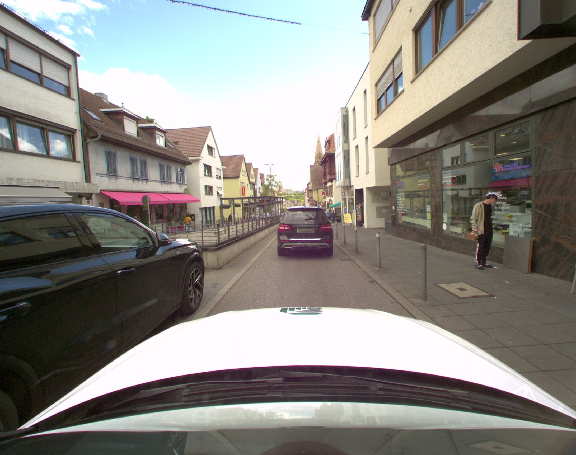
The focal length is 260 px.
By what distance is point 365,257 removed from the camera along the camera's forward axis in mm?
8001

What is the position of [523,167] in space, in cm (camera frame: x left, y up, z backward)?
(-486, 122, -503)

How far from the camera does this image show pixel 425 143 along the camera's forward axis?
8.71 metres

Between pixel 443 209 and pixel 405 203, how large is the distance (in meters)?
3.46

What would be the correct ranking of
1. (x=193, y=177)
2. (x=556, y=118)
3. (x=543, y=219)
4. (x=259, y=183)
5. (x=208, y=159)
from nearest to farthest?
(x=556, y=118)
(x=543, y=219)
(x=193, y=177)
(x=208, y=159)
(x=259, y=183)

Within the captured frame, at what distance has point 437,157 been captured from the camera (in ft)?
26.7

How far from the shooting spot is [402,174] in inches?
465

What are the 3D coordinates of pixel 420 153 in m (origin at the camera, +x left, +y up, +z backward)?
(-4.94, 2.72, -9.18)

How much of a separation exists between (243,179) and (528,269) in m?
52.9

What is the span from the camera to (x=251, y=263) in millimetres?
7591

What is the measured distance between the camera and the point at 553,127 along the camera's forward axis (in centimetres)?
432

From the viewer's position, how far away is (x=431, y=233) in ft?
29.2

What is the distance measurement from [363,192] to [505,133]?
15259 millimetres

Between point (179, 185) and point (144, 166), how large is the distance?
574cm

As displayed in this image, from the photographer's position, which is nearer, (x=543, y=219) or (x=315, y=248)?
(x=543, y=219)

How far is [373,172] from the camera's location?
15.7 m

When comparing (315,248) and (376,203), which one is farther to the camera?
(376,203)

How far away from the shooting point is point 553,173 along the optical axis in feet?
14.4

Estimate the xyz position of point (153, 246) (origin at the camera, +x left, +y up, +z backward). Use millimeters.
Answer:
(1634, -217, -3204)

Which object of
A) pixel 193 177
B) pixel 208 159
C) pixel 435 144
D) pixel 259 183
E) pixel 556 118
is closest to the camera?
pixel 556 118

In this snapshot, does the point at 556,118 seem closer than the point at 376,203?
Yes

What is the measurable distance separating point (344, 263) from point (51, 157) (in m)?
15.6

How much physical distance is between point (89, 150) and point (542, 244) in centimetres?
2040
